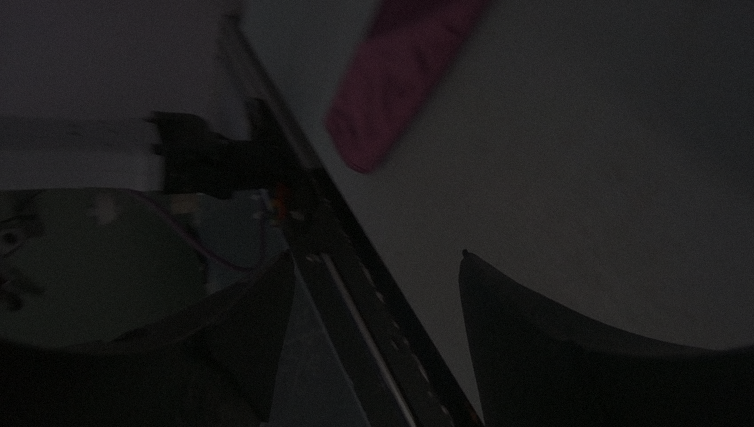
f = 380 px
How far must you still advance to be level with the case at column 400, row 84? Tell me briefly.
About 169 mm.
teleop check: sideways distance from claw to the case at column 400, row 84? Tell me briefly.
That's 17 mm right.
